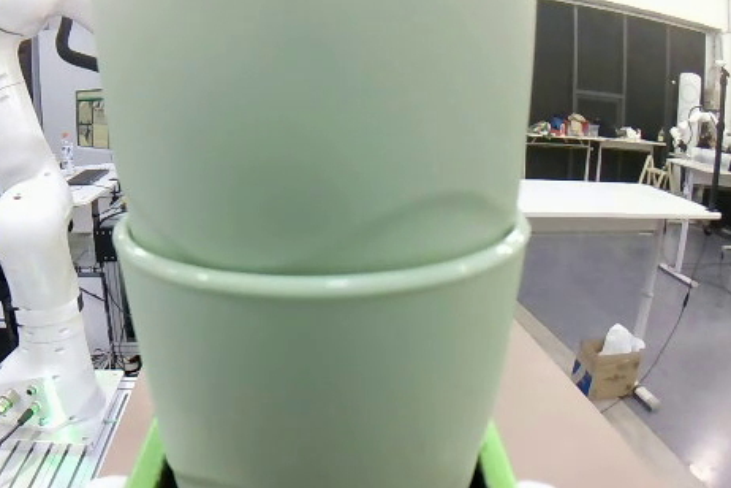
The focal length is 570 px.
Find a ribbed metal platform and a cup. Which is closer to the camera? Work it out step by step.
Ribbed metal platform: at (22, 468), depth ≈ 74.9 cm
Cup: at (325, 403), depth ≈ 7.3 cm
Comparison: 7.3 < 74.9
Closer: cup
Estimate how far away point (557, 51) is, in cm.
591.3
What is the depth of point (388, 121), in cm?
6.0
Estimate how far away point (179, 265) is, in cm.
7.2
